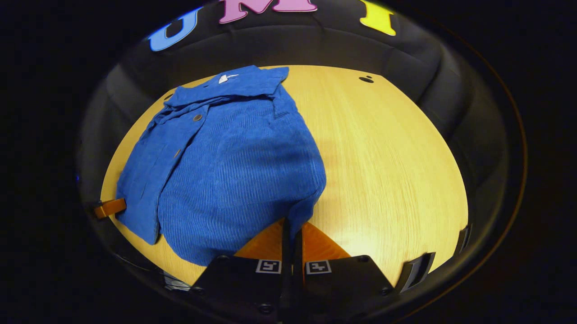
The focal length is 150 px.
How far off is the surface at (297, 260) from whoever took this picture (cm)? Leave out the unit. 8.0
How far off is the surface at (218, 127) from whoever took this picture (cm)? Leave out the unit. 24.2
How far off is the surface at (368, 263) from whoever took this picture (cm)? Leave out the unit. 6.0
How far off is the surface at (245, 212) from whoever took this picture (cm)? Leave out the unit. 15.6
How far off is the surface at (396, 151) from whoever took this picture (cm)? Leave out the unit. 20.9
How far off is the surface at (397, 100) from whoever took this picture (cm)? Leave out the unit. 31.8
